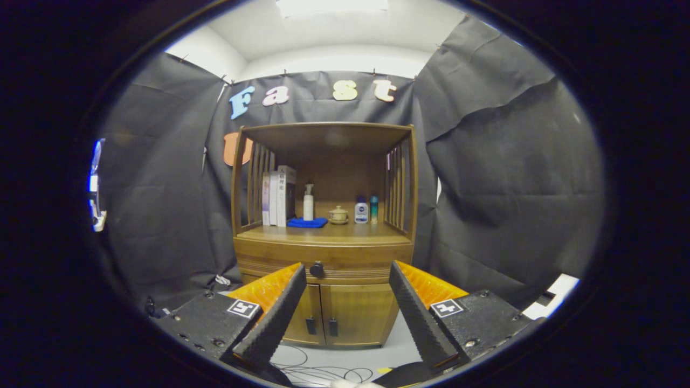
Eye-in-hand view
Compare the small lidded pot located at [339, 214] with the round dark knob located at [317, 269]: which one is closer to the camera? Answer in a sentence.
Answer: From the camera's viewpoint, the closer of the small lidded pot located at [339, 214] and the round dark knob located at [317, 269] is the round dark knob.
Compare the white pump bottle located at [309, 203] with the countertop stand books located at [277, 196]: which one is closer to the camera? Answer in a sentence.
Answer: From the camera's viewpoint, the closer of the white pump bottle located at [309, 203] and the countertop stand books located at [277, 196] is the countertop stand books.
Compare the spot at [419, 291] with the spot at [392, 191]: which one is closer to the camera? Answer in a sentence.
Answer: From the camera's viewpoint, the closer of the spot at [419, 291] and the spot at [392, 191] is the spot at [419, 291].
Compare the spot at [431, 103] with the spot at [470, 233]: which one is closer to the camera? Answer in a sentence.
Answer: From the camera's viewpoint, the closer of the spot at [431, 103] and the spot at [470, 233] is the spot at [470, 233].
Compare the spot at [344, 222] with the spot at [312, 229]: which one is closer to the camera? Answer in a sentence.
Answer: From the camera's viewpoint, the closer of the spot at [344, 222] and the spot at [312, 229] is the spot at [312, 229].
